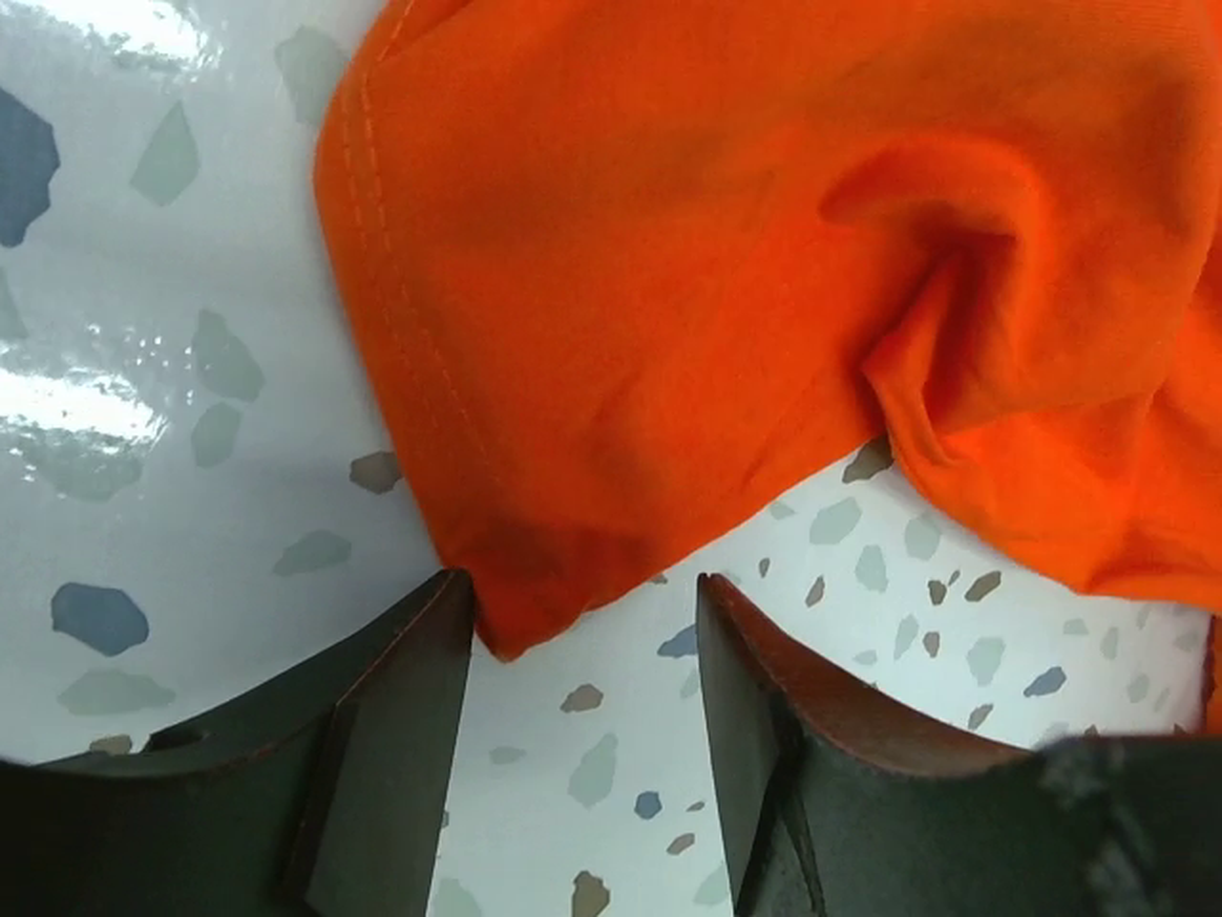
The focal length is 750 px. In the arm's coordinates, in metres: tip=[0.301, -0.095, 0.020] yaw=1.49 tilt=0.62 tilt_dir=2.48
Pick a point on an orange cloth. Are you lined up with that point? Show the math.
Orange cloth: at (669, 249)
Where the gripper would land if it went straight down: (565, 565)
Offset right in the picture ~ 0.022 m
Offset up in the picture ~ 0.064 m
Picture right, in the arm's axes = (cos(yaw), sin(yaw)) = (cos(1.49), sin(1.49)) = (0.081, 0.997)
Picture up, in the arm's axes = (-sin(yaw), cos(yaw)) = (-0.997, 0.081)
Move = offset right * picture right + offset up * picture up = 0.022 * (0.081, 0.997) + 0.064 * (-0.997, 0.081) = (-0.062, 0.027) m
New position = tip + move = (0.301, -0.095) + (-0.062, 0.027) = (0.239, -0.068) m
Length of the move = sqrt((-0.062)**2 + 0.027**2) = 0.068 m
Lined up (within 0.02 m)? 0.068 >= 0.02, so no
